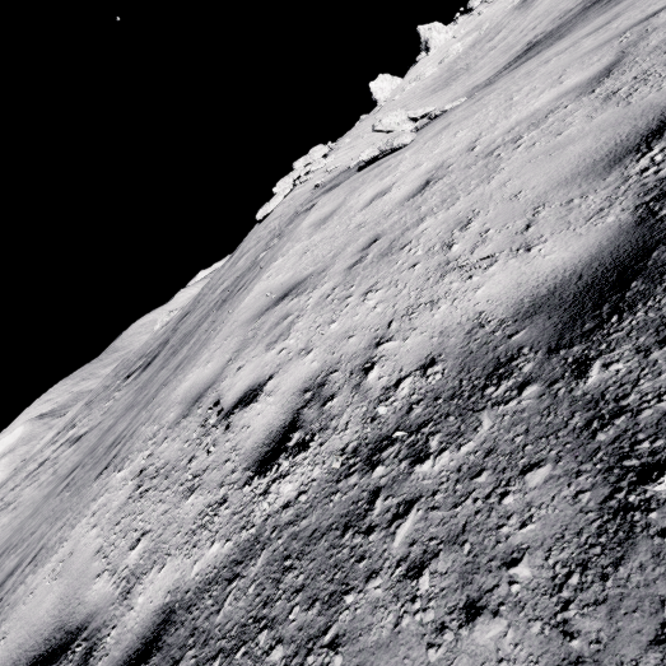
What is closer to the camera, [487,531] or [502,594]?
[502,594]

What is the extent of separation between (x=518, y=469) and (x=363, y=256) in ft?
11.2

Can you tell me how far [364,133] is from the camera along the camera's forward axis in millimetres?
28845

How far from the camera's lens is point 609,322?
1742mm

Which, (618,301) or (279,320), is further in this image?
(279,320)

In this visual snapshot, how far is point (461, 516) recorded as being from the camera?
4.72ft

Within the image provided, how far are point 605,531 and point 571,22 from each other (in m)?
19.6

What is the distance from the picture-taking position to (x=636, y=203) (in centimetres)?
237

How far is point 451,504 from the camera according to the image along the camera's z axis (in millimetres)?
1516

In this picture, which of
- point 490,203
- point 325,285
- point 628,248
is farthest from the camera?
point 325,285

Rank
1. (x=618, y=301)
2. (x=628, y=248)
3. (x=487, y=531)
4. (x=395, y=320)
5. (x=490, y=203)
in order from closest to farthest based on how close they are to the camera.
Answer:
(x=487, y=531), (x=618, y=301), (x=628, y=248), (x=395, y=320), (x=490, y=203)

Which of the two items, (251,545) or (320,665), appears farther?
(251,545)

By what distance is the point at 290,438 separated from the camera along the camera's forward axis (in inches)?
112

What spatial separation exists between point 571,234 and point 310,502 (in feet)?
7.28

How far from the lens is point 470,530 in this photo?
53.8 inches

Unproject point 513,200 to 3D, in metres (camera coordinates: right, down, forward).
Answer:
(1.42, -1.04, 3.30)

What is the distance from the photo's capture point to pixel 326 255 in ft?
19.1

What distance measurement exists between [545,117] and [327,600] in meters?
5.18

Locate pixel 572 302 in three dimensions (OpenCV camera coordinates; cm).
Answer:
(118, -15, 205)

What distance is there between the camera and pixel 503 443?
159 centimetres

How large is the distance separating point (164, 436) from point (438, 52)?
4596 cm

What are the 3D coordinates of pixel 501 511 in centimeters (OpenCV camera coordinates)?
(56, 60, 135)

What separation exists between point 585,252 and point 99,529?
4599 mm
